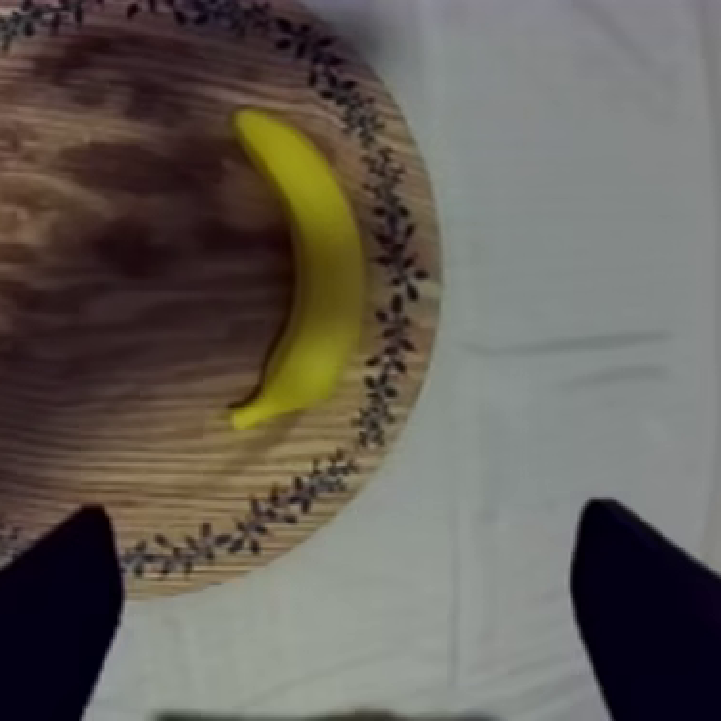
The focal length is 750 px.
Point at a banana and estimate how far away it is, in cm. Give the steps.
Location: (323, 269)
Edge pixels: (297, 412), (301, 134)
Size in pixels = sqrt((301 - 297)^2 + (412 - 134)^2) = 278 px
Real size: about 12.7 cm
Depth = focal length * real size / size in pixels = 750 * 12.7 / 278 = 34.3 cm
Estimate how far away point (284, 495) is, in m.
0.36
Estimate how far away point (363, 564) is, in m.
0.40
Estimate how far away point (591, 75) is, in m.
0.40
